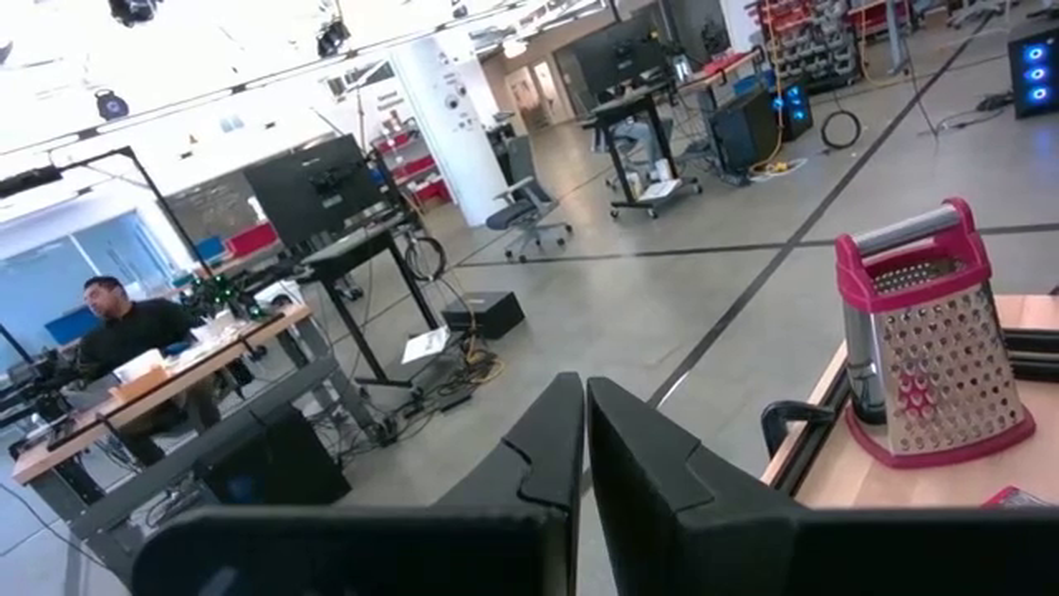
Operator: What is the real-world size of the grater at its longest?
A: 16.7 cm B: 24.5 cm
Robot: B: 24.5 cm
Operator: Camera-to-grater range?
A: 91.7 cm B: 51.8 cm
Robot: B: 51.8 cm
